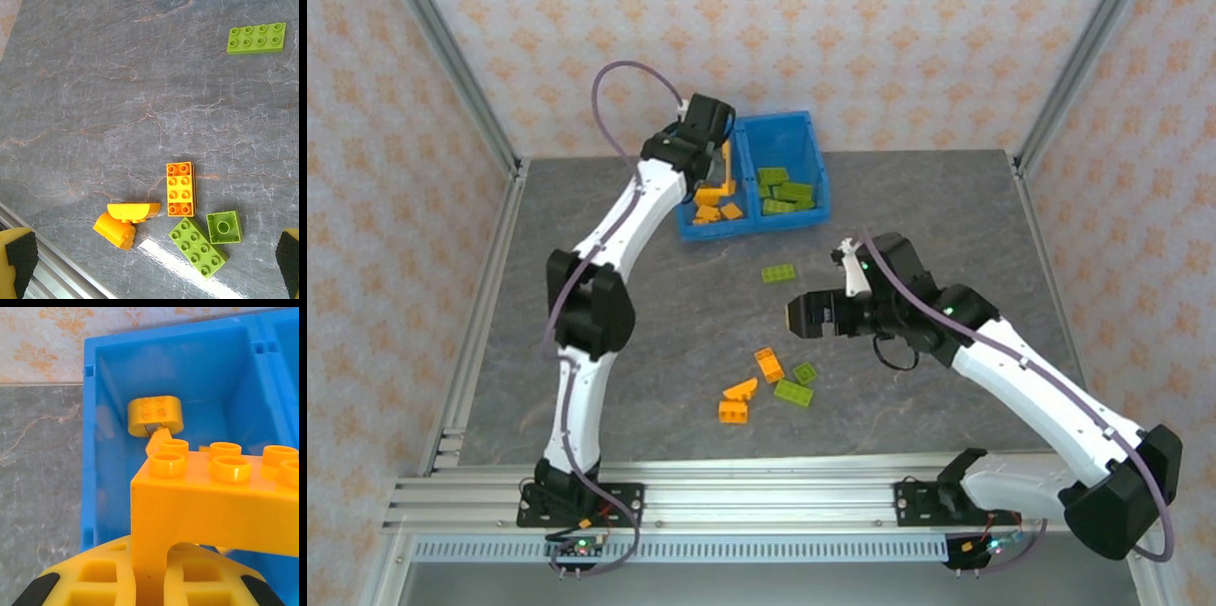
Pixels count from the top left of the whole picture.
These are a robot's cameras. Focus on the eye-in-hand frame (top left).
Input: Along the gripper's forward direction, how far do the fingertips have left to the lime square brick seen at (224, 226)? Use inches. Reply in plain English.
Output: Ignoring sideways offset, the lime square brick seen at (224, 226) is ahead of the fingertips along the gripper's axis by 5.2 inches.
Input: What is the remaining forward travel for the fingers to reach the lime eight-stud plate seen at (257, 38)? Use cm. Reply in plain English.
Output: Along the tool axis, the lime eight-stud plate seen at (257, 38) sits beyond the tool tip by 25.1 centimetres.
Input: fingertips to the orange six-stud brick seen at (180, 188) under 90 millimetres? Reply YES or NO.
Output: NO
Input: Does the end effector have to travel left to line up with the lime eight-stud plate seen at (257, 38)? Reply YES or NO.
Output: NO
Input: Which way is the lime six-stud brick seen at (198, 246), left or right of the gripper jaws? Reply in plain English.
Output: From the hand's current position, the lime six-stud brick seen at (198, 246) is to the right.
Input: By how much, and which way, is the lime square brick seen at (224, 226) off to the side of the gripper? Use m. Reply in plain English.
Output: Compared with the fingertips, the lime square brick seen at (224, 226) sits off to the side by 0.075 metres right.
